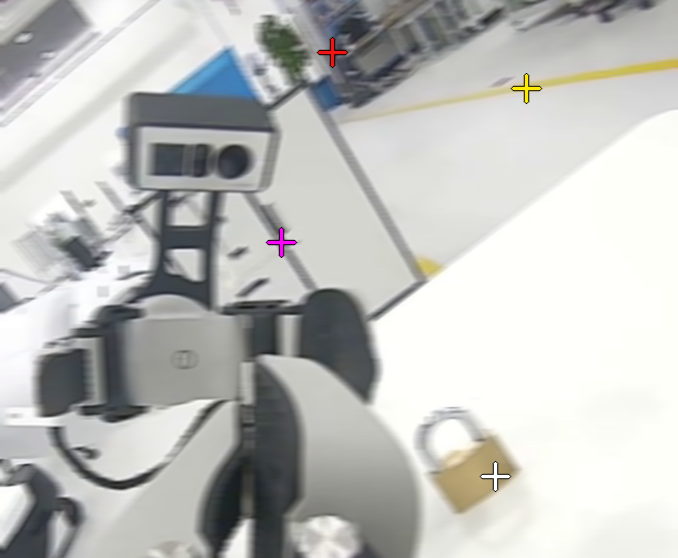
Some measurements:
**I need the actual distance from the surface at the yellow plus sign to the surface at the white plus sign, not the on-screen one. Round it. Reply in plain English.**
Measured in 3D, the distance from the surface at the yellow plus sign to the surface at the white plus sign is 4.3m.

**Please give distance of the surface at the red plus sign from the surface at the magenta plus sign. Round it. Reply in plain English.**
The 3D distance between the surface at the red plus sign and the surface at the magenta plus sign comes to 4.8m.

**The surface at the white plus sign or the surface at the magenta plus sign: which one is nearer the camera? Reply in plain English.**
Measured from the camera, the closer of the surface at the white plus sign and the surface at the magenta plus sign is the surface at the white plus sign.

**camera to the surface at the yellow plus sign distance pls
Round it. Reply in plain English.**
From where the picture was taken, the surface at the yellow plus sign is about 4.3m away.

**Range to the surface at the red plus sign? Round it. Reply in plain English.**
The range from the camera to the surface at the red plus sign is 6.3m.

